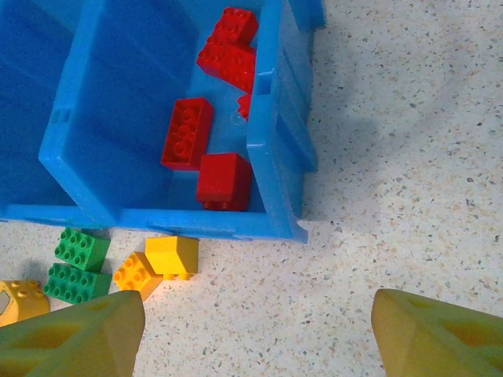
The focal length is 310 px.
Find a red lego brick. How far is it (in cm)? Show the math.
Pixel: (187, 137)
Opposite edges: (169, 129), (208, 138)
Span in pixels = √((208 - 169)² + (138 - 129)²) = 40 px
True span ≈ 3.8 cm
Depth = focal length · true span / span in pixels = 310 · 3.8 / 40 = 29.4 cm
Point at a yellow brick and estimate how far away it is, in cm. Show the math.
Pixel: (135, 275)
Opposite edges: (123, 263), (153, 290)
Span in pixels = √((153 - 123)² + (290 - 263)²) = 40 px
True span ≈ 3.4 cm
Depth = focal length · true span / span in pixels = 310 · 3.4 / 40 = 26.4 cm
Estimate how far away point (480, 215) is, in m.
0.192
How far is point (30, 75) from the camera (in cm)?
31.8
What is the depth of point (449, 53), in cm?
22.5
